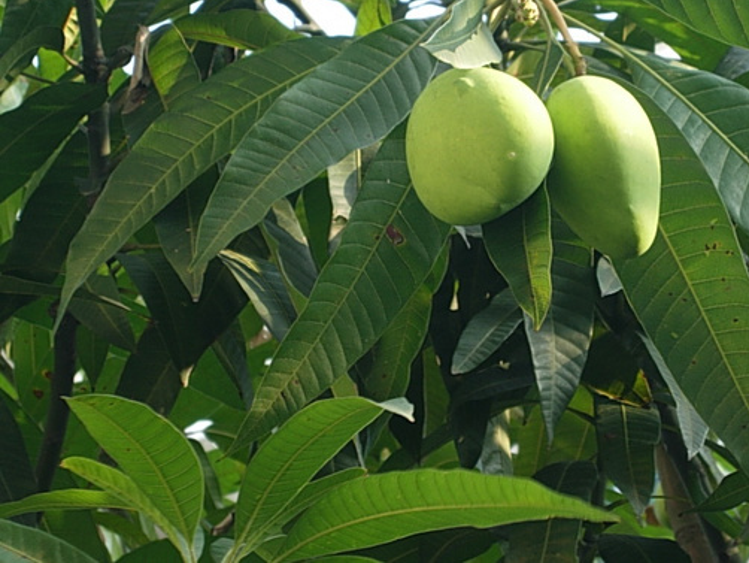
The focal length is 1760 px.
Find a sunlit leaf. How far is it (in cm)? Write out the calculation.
Pixel: (422, 511)
Edges: (291, 529), (610, 514)
Apparent span = sqrt((610 - 291)^2 + (529 - 514)^2) = 319 px
Real span ≈ 14.8 cm
Depth = focal length * real span / apparent span = 1760 * 14.8 / 319 = 81.7 cm
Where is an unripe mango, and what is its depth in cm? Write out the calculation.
Pixel: (605, 166)
Edges: (584, 76), (624, 257)
Apparent span = sqrt((624 - 584)^2 + (257 - 76)^2) = 185 px
Real span ≈ 8.5 cm
Depth = focal length * real span / apparent span = 1760 * 8.5 / 185 = 80.9 cm
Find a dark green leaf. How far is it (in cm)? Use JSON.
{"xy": [712, 320], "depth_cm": 90.1}
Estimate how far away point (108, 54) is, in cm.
120.3
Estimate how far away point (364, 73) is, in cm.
91.3
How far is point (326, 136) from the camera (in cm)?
88.3
